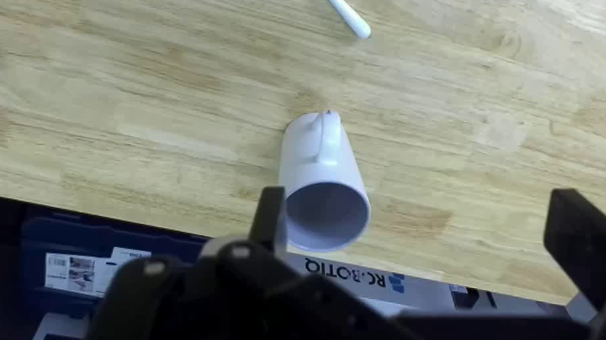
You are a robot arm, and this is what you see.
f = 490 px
**Question:** At what distance from the camera does pixel (562, 104) appear? [centimetres] No need to be exact. Reply in plain English.
**Answer:** I'd say 52 centimetres.

**Question:** the depth at pixel (484, 127)? [centimetres] No need to be exact. Reply in plain English.
**Answer:** Maybe 53 centimetres.

**Question:** camera to pixel (191, 89) distance pls
[centimetres] No need to be exact. Reply in plain English.
**Answer:** Around 49 centimetres.

**Question:** depth of pixel (120, 200)
[centimetres] No need to be exact. Reply in plain English.
**Answer:** It's roughly 57 centimetres from the lens.

**Question:** What is the distance between the camera and pixel (209, 131)? [centimetres] No need to be exact. Reply in plain English.
**Answer:** I'd estimate 52 centimetres.

